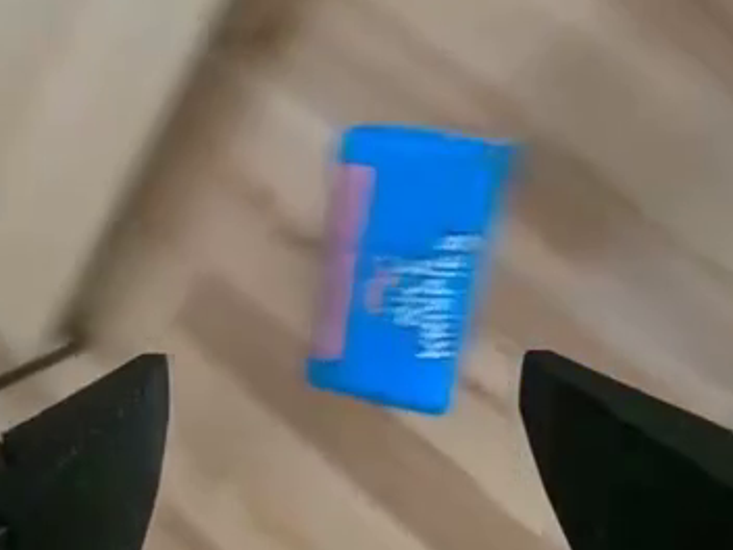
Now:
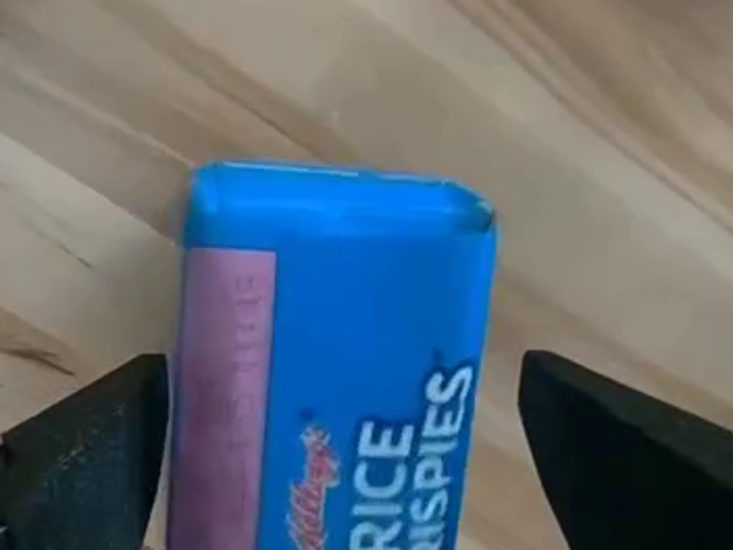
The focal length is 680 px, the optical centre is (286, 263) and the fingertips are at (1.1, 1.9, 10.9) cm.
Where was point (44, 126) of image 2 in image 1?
[326, 100]
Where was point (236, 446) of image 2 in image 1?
[344, 261]
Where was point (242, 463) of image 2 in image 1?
[345, 268]
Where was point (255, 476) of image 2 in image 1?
[351, 274]
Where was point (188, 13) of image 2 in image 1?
[426, 26]
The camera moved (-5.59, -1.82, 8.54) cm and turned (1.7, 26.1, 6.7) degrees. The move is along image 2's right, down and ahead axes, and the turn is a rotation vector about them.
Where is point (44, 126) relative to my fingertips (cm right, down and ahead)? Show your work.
In image 1: (326, 100)
Lens distortion: small
Corrected for the turn = (326, 100) rotated by (-1.7, -26.1, -6.7) degrees = (-18, 124)
Disparity in x = -18 - 44 = -62 px
Pixels from centre = -18 - 286 = -304 px
Depth = (focal length · move right - pixels from centre · move ahead) / disparity = (680 · (-5.59) - (-304) · 8.54) / (-62) = (-3801.2 - (-2596.16)) / (-62) = -1205.04 / (-62) = 19.4 cm
Right of the camera = (x - centre x) · depth / focal length = (44 - 286) · 19.4 / 680 = -6.9 cm
Down from the camera = (y - centre y) · depth / focal length = (126 - 263) · 19.4 / 680 = -3.9 cm
From the fingertips = (right, down, depth) - fingertips = (-6.9, -3.9, 19.4) - (1.1, 1.9, 10.9) = (-8.0, -5.8, 8.5) cm
Is that point where the fingertips would close? no
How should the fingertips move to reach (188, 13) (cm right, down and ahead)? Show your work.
In image 1: (426, 26)
Lens distortion: small
Corrected for the turn = (426, 26) rotated by (-1.7, -26.1, -6.7) degrees = (83, 48)
Disparity in x = 83 - 188 = -105 px
Pixels from centre = 83 - 286 = -203 px
Depth = (focal length · move right - pixels from centre · move ahead) / disparity = (680 · (-5.59) - (-203) · 8.54) / (-105) = (-3801.2 - (-1733.62)) / (-105) = -2067.58 / (-105) = 19.7 cm
Right of the camera = (x - centre x) · depth / focal length = (188 - 286) · 19.7 / 680 = -2.8 cm
Down from the camera = (y - centre y) · depth / focal length = (13 - 263) · 19.7 / 680 = -7.2 cm
From the fingertips = (right, down, depth) - fingertips = (-2.8, -7.2, 19.7) - (1.1, 1.9, 10.9) = (-3.9, -9.1, 8.8) cm
Is that point where the fingertips would close? no
